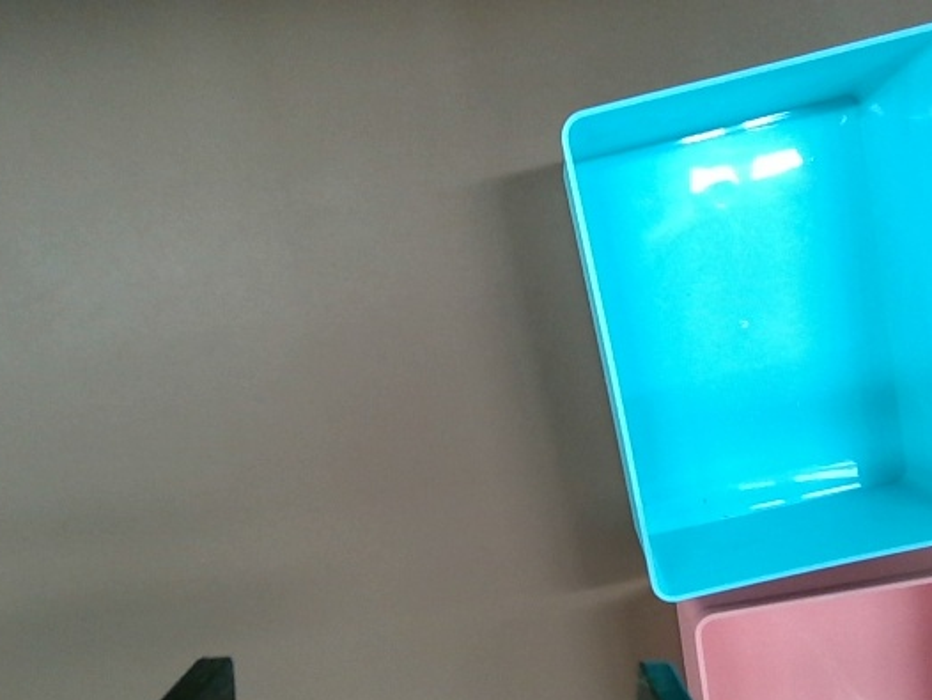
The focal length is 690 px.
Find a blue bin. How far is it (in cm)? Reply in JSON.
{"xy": [780, 222], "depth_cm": 51.0}
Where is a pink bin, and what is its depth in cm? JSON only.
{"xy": [895, 672], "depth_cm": 57.4}
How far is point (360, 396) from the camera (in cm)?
53.6
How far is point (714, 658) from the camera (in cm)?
57.2
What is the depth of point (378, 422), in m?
0.54
